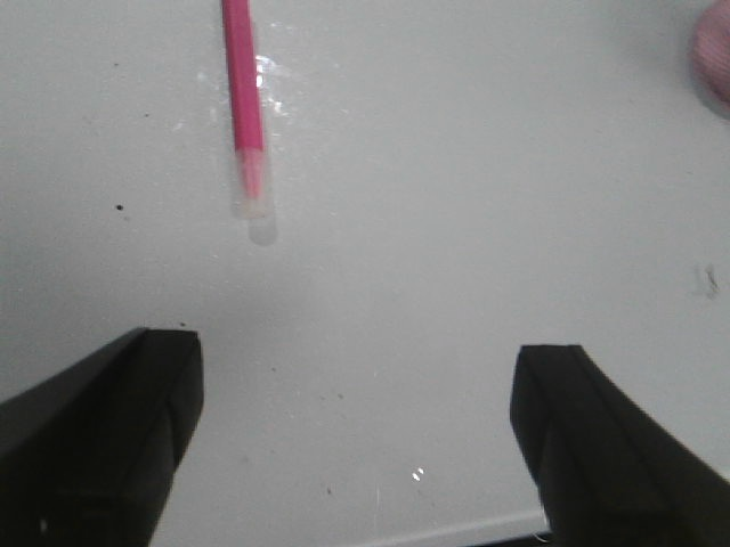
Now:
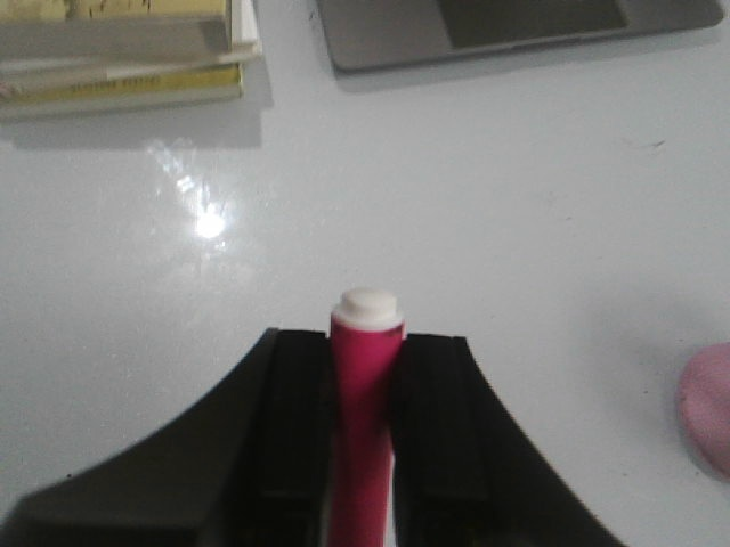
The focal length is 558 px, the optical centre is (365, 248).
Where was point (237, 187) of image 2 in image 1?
out of view
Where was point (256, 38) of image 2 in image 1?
out of view
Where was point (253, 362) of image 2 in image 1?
on the gripper
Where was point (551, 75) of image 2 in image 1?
out of view
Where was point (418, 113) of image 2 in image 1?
out of view
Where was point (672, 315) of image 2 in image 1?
out of view
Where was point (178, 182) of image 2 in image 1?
out of view
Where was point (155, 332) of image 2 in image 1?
out of view
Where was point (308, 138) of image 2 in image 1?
out of view
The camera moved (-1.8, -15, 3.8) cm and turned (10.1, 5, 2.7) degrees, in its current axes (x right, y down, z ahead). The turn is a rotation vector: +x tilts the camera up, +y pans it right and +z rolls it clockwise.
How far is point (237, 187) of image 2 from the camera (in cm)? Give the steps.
Match in image 1: out of view, so can't triangulate
Depth by eye: about 35.0 cm
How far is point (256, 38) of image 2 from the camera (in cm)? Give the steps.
Match in image 1: out of view, so can't triangulate
Depth by eye: about 34.9 cm
